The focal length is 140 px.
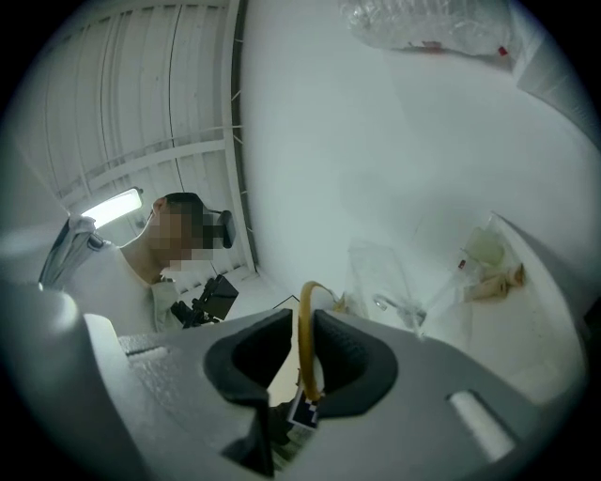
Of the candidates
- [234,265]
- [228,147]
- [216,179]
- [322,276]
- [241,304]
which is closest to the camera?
[322,276]

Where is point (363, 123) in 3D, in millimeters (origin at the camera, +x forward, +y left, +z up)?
(442, -247, 452)

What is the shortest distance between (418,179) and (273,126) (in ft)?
3.234

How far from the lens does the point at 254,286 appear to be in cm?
218.7

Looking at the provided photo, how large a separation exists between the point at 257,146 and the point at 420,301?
158.5cm

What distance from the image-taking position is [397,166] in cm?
42.2

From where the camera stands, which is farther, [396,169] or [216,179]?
[216,179]

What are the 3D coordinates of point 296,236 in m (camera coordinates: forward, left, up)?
(1.143, 0.040, 0.015)

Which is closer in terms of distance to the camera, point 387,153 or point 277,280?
point 387,153

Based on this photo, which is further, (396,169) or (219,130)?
(219,130)

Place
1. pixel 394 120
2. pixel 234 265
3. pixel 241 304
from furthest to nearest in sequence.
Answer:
pixel 234 265 → pixel 241 304 → pixel 394 120

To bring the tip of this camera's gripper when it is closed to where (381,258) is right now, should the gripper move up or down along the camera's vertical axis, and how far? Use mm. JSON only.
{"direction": "down", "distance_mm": 44}

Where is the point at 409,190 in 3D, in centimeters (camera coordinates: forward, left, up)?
(41.8, -38.7, 17.0)

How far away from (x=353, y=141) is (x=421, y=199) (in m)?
0.357

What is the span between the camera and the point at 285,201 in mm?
1095

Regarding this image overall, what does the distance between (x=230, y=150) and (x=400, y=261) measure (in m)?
1.784

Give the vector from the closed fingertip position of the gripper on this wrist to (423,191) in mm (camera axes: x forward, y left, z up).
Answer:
(276, -422, 213)

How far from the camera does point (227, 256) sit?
7.280 ft

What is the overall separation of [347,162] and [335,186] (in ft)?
0.448

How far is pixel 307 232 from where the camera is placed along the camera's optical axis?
39.55 inches

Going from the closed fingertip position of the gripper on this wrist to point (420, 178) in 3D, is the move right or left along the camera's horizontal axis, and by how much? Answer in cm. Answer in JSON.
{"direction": "right", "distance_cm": 40.9}

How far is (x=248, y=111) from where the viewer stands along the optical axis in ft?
3.410

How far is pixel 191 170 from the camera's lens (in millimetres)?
1283

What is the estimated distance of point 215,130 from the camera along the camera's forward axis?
1160mm

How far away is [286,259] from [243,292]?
1.176m

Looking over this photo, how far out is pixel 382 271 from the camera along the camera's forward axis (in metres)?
0.622

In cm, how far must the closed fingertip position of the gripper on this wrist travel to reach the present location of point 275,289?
205.6
